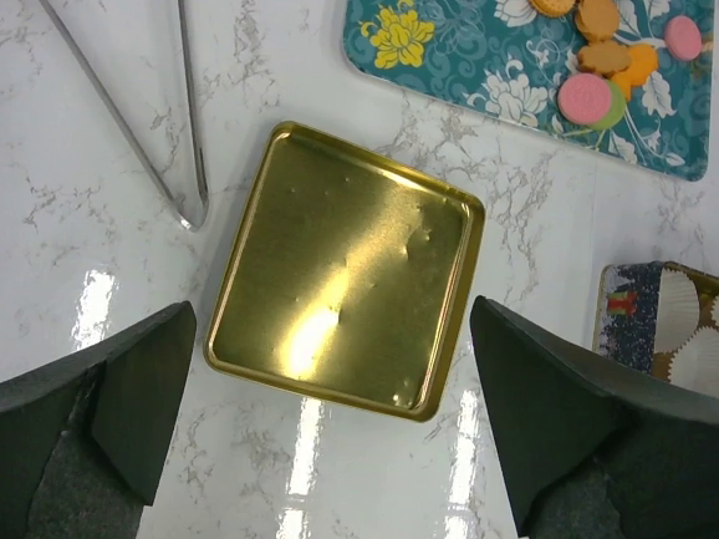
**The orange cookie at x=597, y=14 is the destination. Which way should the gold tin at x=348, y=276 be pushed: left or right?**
right

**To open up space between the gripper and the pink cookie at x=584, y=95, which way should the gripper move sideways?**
left

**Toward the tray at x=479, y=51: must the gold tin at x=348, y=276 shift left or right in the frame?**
right

